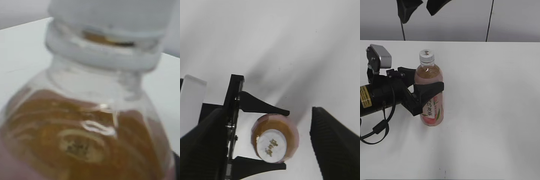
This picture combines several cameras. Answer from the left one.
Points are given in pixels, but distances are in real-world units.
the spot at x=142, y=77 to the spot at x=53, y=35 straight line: 8.0 in
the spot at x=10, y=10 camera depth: 28.1 in
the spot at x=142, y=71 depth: 22.5 in
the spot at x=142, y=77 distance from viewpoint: 22.2 in
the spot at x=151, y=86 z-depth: 21.6 in
